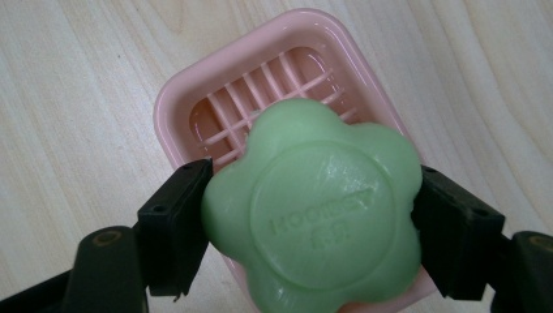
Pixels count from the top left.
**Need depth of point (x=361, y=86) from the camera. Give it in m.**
It's 0.106 metres away.

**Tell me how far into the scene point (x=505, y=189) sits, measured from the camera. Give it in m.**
Roughly 0.137 metres from the viewpoint.

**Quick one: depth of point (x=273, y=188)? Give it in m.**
Depth: 0.070 metres.

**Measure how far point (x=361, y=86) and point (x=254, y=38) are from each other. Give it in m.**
About 0.044 metres.

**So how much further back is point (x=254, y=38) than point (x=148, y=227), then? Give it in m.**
Around 0.042 metres deeper.

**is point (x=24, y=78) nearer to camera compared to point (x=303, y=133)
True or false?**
False

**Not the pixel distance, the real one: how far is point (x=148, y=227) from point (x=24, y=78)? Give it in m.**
I'd say 0.136 metres.

